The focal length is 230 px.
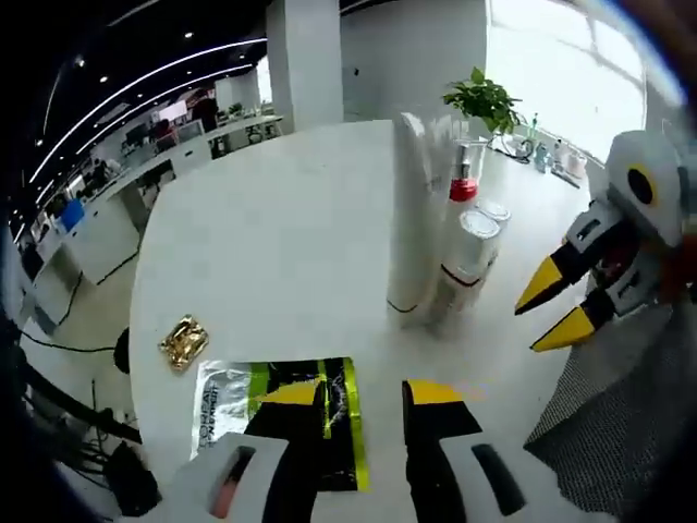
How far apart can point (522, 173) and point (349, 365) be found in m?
0.807

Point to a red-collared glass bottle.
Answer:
(463, 185)

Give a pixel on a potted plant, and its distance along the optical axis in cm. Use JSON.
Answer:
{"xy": [485, 102], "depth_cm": 70.1}

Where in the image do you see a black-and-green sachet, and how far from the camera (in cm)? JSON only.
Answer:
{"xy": [341, 434], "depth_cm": 14.9}

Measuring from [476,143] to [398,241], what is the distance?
0.330ft

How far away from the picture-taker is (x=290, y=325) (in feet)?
0.733

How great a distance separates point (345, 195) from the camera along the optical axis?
16.08 inches

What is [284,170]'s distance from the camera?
20.96 inches

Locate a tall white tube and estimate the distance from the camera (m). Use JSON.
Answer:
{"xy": [412, 217], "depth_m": 0.125}

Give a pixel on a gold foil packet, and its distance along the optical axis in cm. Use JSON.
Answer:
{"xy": [183, 341], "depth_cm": 20.1}

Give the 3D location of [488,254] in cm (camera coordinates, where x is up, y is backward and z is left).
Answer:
(1.4, -13.9, -8.8)

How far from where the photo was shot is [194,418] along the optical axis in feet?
0.475

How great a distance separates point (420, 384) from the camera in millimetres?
96

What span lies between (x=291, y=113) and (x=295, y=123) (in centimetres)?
14.1

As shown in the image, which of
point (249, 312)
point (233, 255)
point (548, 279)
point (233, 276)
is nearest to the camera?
point (548, 279)

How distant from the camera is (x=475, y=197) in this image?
0.517 ft

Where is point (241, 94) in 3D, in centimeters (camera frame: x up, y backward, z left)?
(393.7, -333.3, 257.1)

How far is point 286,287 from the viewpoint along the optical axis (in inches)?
10.21

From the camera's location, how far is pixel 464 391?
0.559ft

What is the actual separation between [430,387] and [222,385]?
191 millimetres

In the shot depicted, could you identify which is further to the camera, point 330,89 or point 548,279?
point 330,89

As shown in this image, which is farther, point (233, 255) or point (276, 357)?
point (233, 255)

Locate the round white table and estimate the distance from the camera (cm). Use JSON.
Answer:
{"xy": [272, 239], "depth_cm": 32.5}
